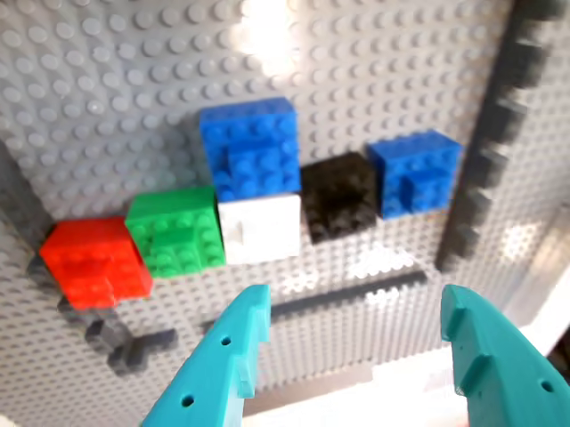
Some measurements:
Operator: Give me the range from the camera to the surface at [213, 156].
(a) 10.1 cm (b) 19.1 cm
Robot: a
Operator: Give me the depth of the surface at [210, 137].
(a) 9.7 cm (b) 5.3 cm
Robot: a
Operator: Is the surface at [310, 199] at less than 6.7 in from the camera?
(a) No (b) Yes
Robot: b
